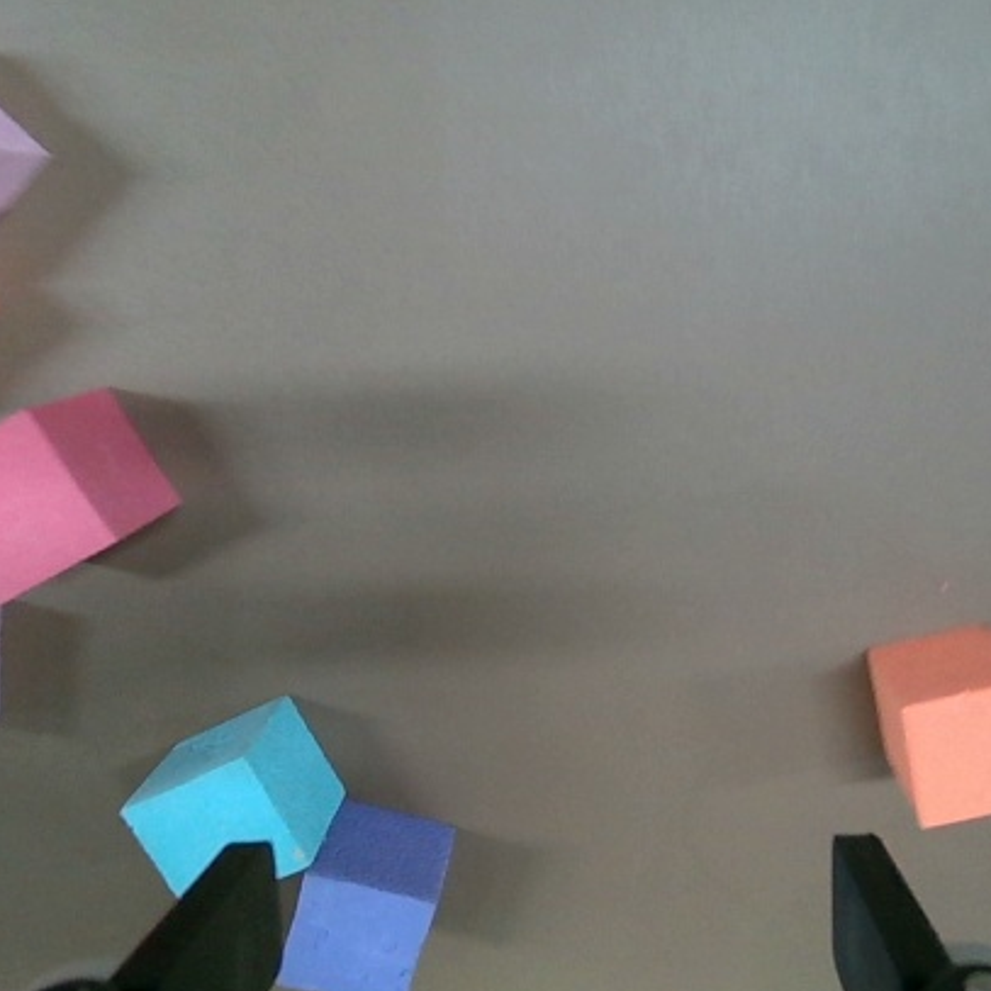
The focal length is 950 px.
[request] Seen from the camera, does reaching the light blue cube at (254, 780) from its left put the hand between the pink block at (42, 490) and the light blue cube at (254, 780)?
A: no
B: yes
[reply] B: yes
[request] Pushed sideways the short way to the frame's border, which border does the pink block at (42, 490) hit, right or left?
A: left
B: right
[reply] A: left
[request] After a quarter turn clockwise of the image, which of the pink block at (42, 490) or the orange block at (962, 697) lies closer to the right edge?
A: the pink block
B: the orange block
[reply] A: the pink block
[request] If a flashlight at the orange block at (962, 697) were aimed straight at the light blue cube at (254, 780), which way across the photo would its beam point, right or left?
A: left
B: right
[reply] A: left
